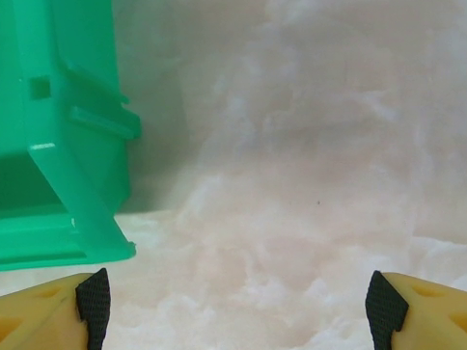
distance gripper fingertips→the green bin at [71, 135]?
Approximately 6.6 centimeters.
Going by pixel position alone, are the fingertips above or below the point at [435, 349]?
Above.
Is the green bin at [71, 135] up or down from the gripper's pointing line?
Up.
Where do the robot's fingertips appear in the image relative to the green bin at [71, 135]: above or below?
Below.
